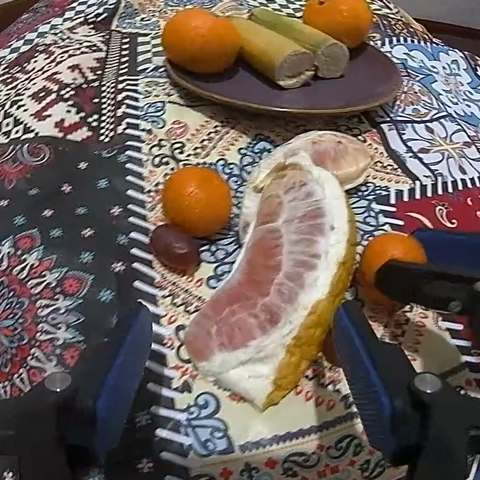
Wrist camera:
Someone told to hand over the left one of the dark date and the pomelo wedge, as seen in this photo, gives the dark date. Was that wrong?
no
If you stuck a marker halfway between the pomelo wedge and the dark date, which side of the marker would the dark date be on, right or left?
left
